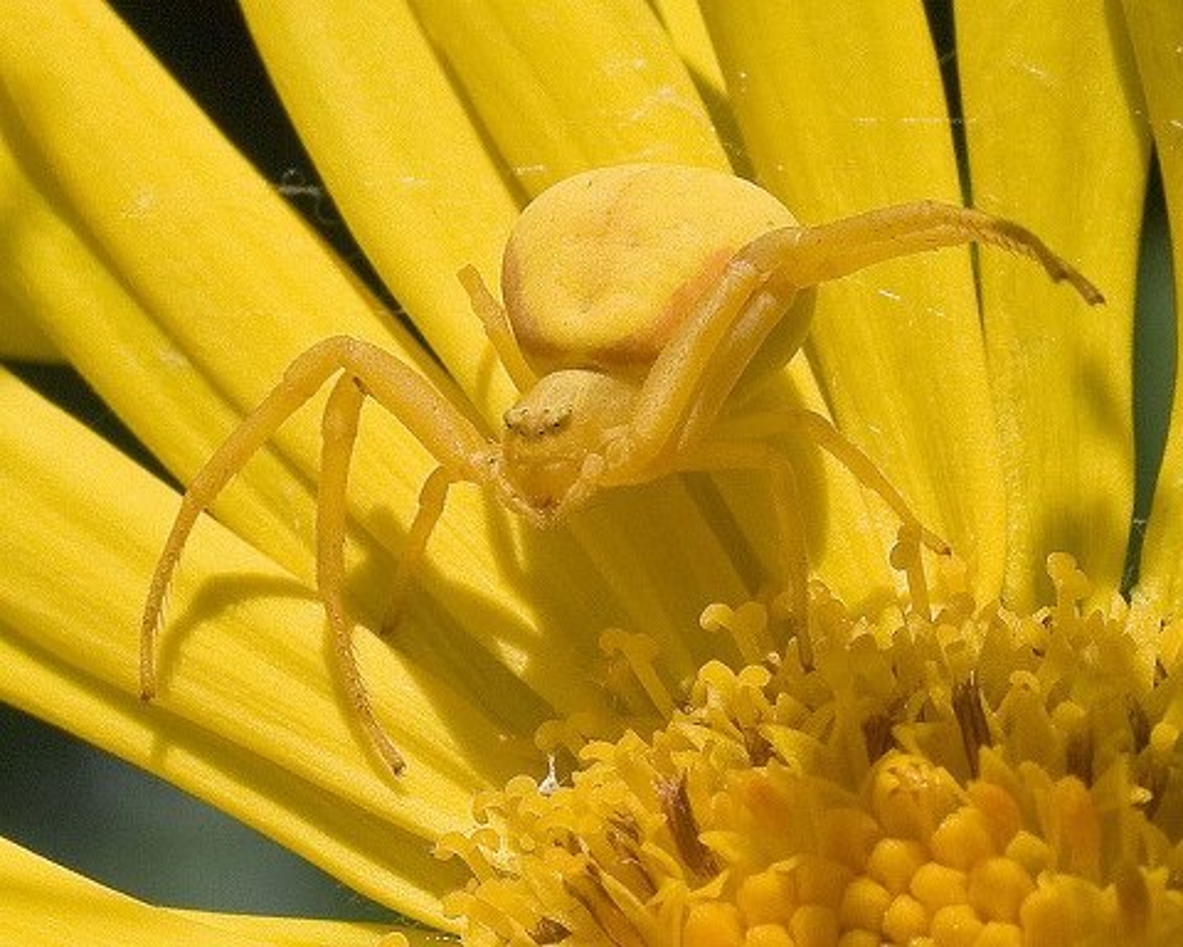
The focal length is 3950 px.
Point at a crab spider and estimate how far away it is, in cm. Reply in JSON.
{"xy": [607, 366], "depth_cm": 8.0}
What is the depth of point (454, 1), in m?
0.086
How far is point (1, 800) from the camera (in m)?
0.093
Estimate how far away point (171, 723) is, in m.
0.083
